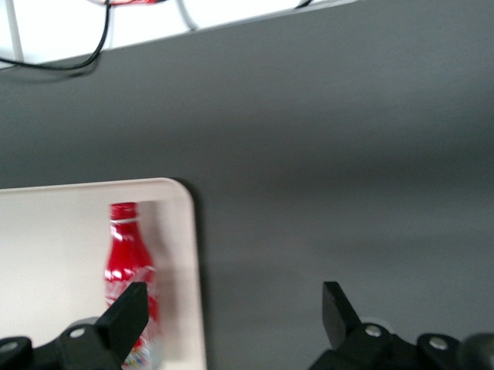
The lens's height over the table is 338 millimeters.
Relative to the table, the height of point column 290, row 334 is 0 millimeters.
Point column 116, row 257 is 54 millimeters above the table.
